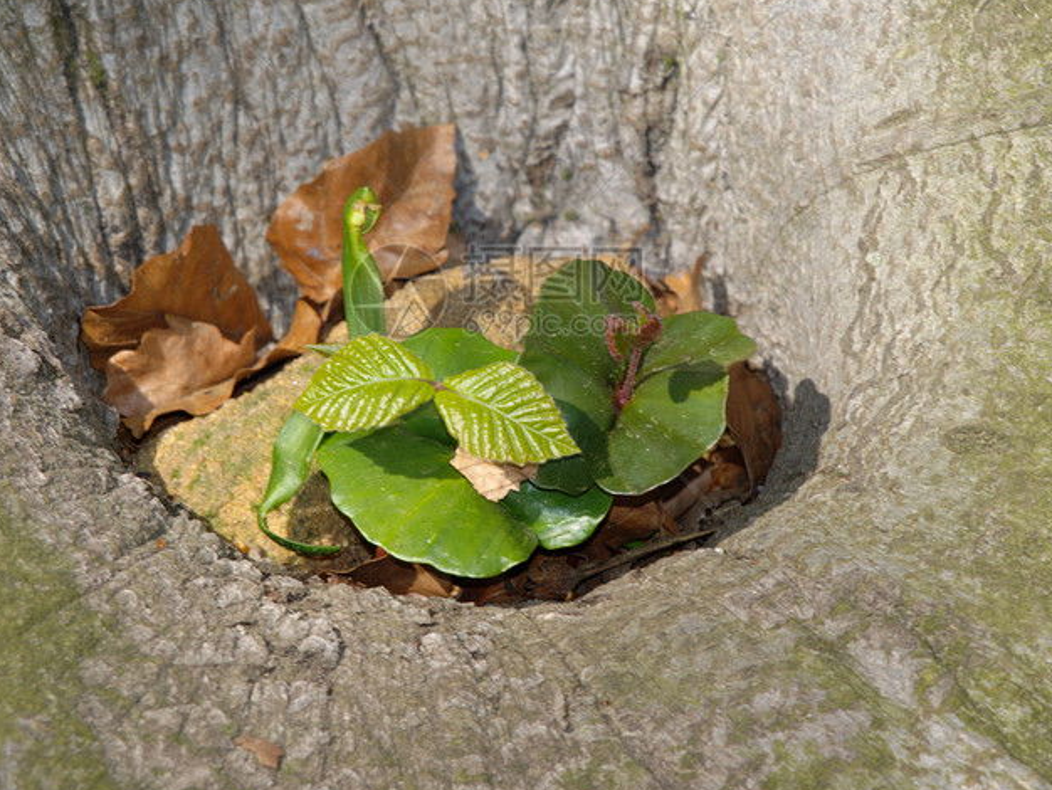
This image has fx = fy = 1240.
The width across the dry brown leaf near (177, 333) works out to 2.9 centimetres.
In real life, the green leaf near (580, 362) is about 3.4 centimetres long.
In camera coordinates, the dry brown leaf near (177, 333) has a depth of 19.3 centimetres.
